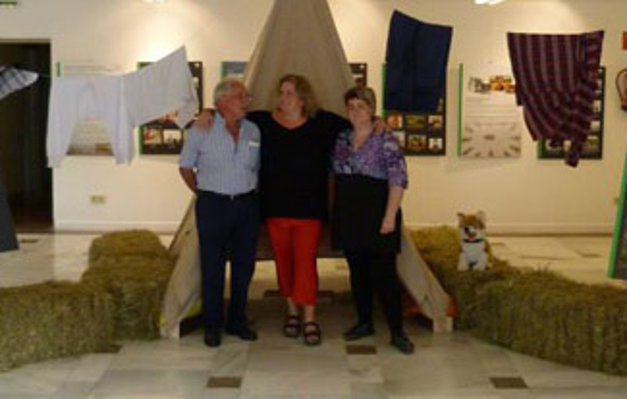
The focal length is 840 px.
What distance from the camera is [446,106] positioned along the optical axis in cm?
829

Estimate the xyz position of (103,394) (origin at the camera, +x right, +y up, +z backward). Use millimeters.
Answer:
(-978, -903, -4005)

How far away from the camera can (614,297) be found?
439cm

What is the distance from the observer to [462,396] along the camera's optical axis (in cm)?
397

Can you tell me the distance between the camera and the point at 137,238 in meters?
6.10

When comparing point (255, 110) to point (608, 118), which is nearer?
point (255, 110)

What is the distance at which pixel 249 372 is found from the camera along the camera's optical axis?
169 inches

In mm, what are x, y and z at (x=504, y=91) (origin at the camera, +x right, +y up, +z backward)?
(1905, 1077, -8243)

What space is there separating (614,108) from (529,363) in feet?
15.5

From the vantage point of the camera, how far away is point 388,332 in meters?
4.96

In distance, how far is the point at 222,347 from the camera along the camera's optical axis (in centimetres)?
470

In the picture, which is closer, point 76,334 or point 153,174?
point 76,334

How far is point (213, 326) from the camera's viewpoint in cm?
473

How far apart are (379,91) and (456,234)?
262 centimetres

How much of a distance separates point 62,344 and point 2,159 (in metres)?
6.41

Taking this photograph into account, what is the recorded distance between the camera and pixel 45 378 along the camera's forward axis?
13.9ft

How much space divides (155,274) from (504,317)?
2.06 meters

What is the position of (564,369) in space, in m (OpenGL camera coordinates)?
(1.29, -0.87, -4.34)

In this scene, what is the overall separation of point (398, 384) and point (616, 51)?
544 centimetres

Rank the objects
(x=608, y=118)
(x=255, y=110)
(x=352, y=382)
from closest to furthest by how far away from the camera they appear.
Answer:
(x=352, y=382) < (x=255, y=110) < (x=608, y=118)

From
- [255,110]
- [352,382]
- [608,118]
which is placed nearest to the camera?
[352,382]

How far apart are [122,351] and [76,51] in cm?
439

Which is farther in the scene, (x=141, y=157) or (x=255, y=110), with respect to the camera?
(x=141, y=157)
